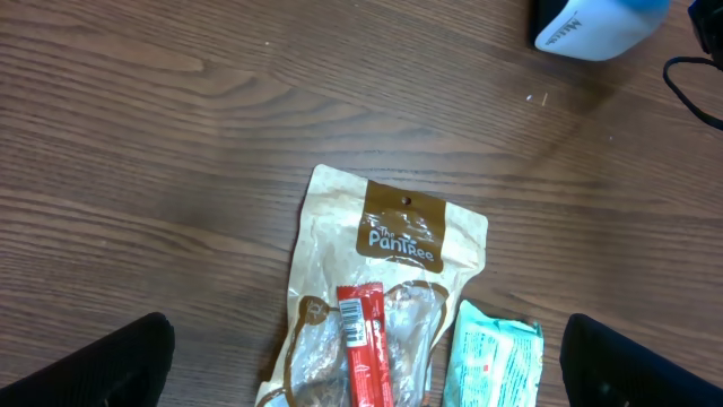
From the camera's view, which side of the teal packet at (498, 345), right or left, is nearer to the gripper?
left
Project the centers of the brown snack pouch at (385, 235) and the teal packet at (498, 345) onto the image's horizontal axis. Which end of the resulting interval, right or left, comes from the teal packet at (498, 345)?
right
